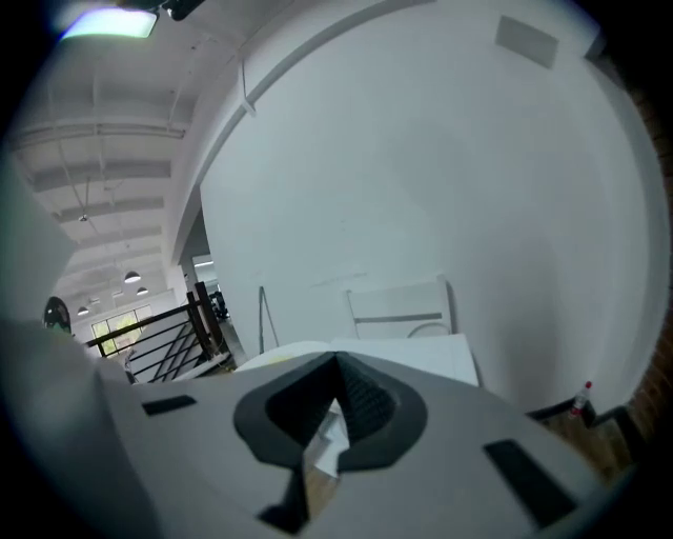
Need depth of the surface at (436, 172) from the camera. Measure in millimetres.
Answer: I'd estimate 370 millimetres.
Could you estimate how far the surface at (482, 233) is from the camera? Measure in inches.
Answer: I'd say 13.5 inches.
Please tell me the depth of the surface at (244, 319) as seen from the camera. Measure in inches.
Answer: Around 43.0 inches.
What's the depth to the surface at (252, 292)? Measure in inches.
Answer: Close to 36.8 inches.
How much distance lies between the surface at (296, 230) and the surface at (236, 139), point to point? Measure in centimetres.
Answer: Best guess: 88.1 centimetres.
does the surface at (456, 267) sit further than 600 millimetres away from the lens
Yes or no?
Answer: no
